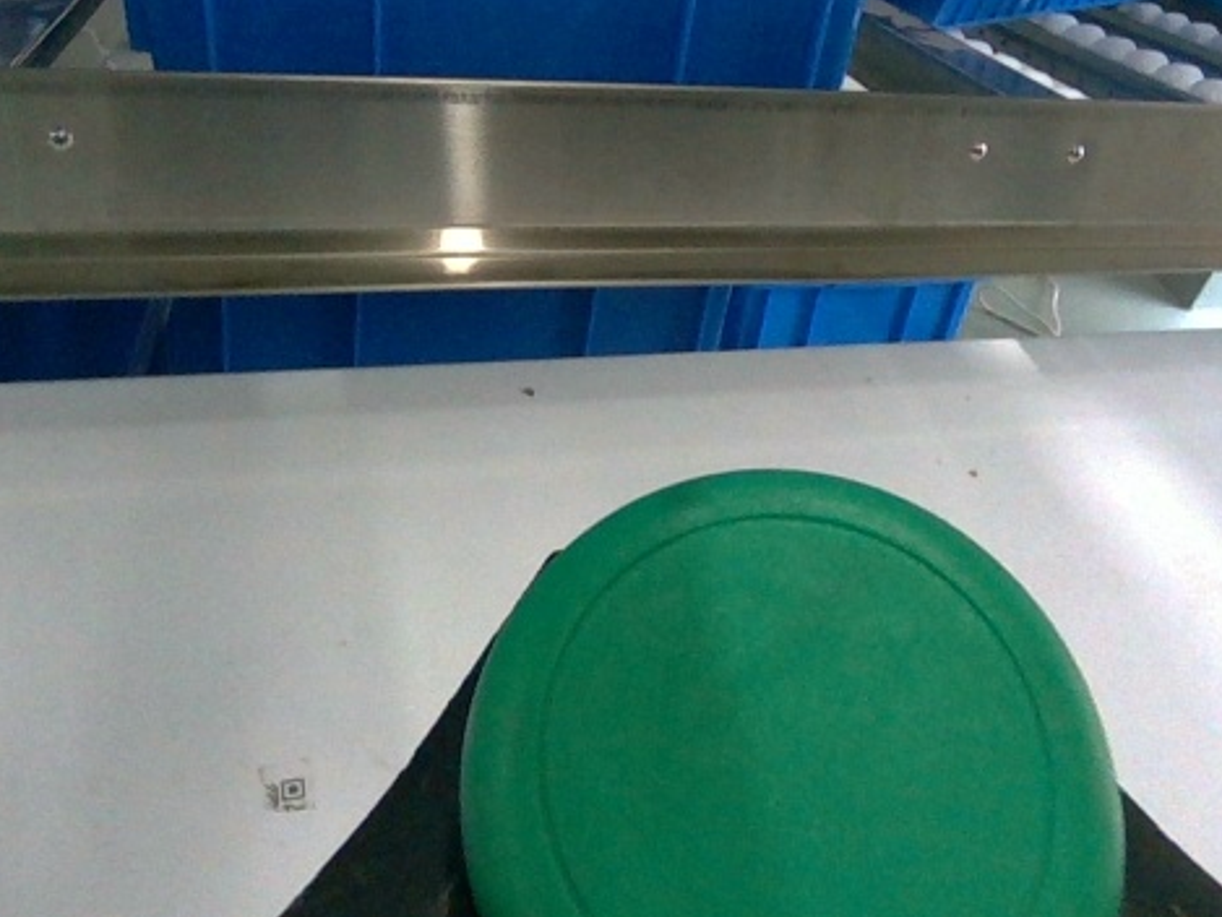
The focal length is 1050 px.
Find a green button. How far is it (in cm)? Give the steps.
Position in the image: (777, 722)
Opposite edges: (472, 713), (1095, 713)
Size in the image = 1095 - 472 = 623 px
Physical size: about 4.0 cm
Distance from the camera = focal length * physical size / size in the image = 1050 * 4.0 / 623 = 6.7 cm
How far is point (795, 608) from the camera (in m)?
0.069
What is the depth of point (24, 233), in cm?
41.6
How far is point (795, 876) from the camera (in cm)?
6.1
